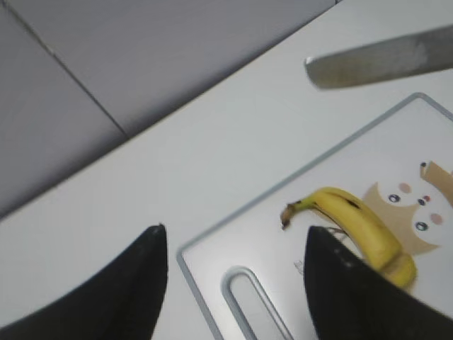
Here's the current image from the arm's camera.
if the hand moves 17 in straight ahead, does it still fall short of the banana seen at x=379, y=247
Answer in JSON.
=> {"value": false}
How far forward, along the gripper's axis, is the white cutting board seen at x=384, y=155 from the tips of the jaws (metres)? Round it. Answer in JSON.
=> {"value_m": 0.29}
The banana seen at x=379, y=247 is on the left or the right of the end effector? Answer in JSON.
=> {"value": "right"}
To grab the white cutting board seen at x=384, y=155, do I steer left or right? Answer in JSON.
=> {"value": "right"}
